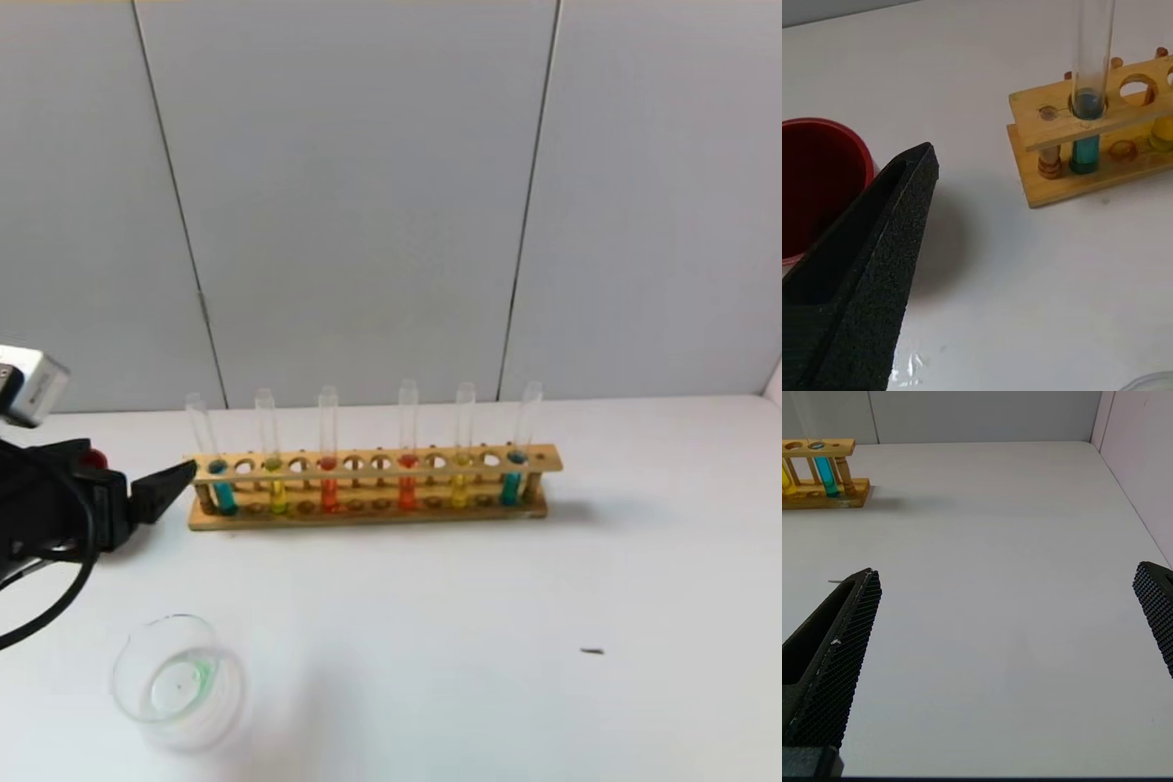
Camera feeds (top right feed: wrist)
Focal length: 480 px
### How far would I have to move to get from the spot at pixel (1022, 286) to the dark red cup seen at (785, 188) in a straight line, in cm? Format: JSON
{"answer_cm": 15.4}

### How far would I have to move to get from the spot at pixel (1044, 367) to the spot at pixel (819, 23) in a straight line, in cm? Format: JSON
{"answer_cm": 34.3}

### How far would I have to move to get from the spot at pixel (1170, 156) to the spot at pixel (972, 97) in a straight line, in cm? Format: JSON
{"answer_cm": 16.3}

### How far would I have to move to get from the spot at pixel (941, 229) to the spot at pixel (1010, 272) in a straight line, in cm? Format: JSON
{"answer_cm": 5.8}

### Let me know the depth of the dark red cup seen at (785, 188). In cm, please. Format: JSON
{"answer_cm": 31.5}

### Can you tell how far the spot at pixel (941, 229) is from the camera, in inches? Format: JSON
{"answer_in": 13.6}

